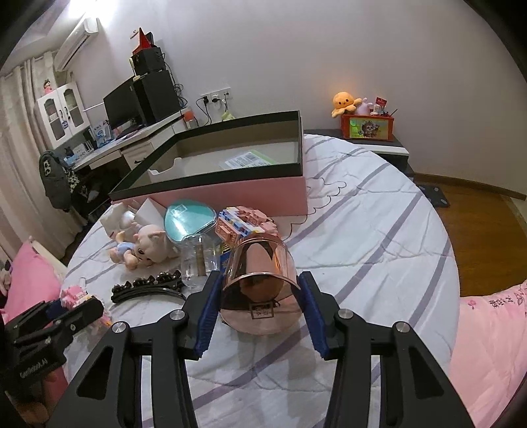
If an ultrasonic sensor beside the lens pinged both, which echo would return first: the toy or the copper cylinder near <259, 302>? the copper cylinder
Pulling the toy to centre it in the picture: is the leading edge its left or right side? left
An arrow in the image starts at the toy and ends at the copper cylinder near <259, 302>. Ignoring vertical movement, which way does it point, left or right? left
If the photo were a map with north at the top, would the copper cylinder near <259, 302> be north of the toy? no
